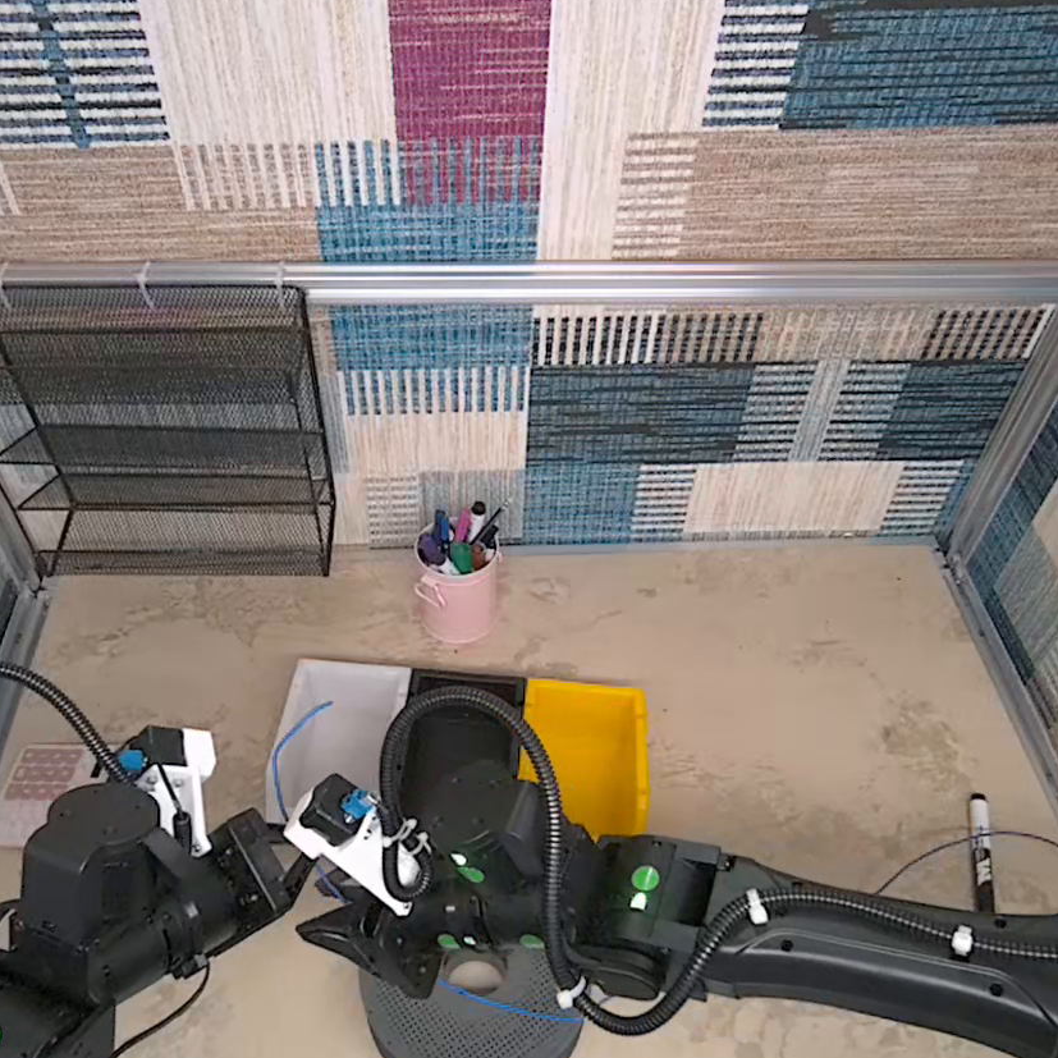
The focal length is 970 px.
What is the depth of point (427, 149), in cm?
88.9
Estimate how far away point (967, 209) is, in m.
0.950
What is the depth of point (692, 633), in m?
1.157
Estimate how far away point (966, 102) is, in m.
0.877
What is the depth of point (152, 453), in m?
1.148
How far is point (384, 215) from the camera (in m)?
0.942
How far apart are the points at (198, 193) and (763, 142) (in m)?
0.528
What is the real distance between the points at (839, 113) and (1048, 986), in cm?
77.8
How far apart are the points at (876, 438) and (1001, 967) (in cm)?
86.3
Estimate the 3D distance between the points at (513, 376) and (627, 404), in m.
0.138
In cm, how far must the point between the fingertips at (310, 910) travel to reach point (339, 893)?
2.3
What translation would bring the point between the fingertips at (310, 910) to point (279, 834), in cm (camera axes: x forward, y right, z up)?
-8.2, -0.6, 6.9
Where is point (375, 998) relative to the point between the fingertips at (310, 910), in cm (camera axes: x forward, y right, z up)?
12.5, 3.5, -10.7
